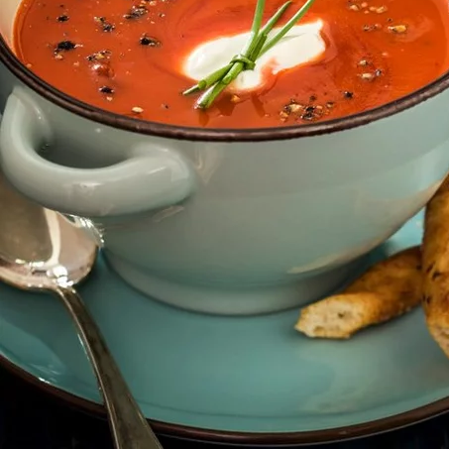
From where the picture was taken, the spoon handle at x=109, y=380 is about 378 mm away.
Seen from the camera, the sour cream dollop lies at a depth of 409 mm.
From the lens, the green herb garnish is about 405 mm away.
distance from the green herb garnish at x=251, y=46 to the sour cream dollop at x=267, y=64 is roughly 7 mm
